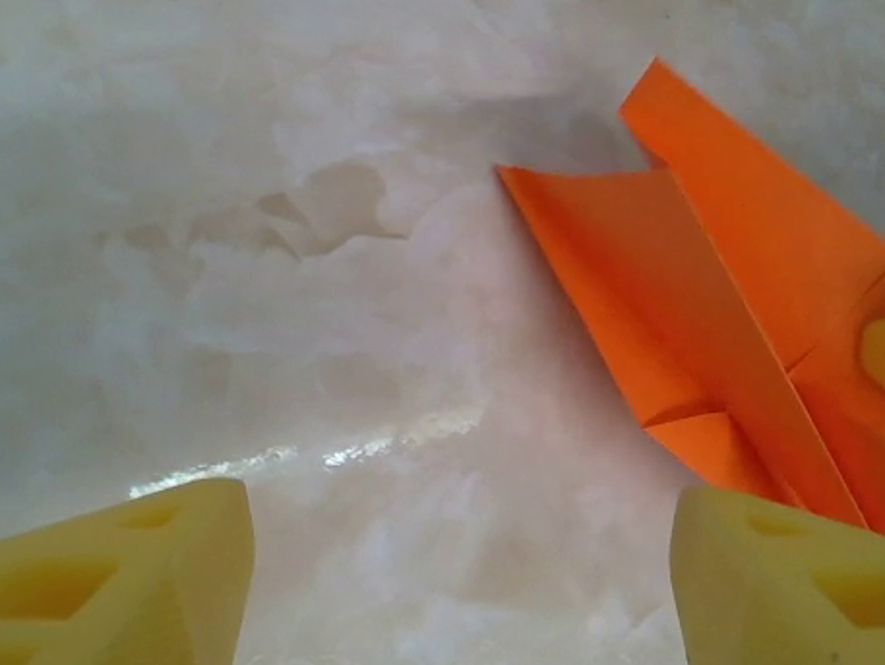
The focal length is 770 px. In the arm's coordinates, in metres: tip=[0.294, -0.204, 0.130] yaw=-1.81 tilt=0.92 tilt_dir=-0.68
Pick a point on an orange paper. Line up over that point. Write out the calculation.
Orange paper: at (744, 394)
Going straight down, the gripper lands at: (233, 516)
Error right in the image ≈ 0.129 m
Error up in the image ≈ 0.035 m
Image right, in the arm's axes = (cos(yaw), sin(yaw)) = (cos(-1.81), sin(-1.81)) = (-0.237, -0.972)
Image up, in the arm's axes = (-sin(yaw), cos(yaw)) = (0.972, -0.237)
Move = error right * image right + error up * image up = 0.129 * (-0.237, -0.972) + 0.035 * (0.972, -0.237) = (0.003, -0.134) m
New position = tip + move = (0.294, -0.204) + (0.003, -0.134) = (0.297, -0.338) m
Distance to move = sqrt(0.003^2 + (-0.134)^2) = 0.134 m
Lined up to begin with (within 0.02 m)? 0.134 >= 0.02, so no
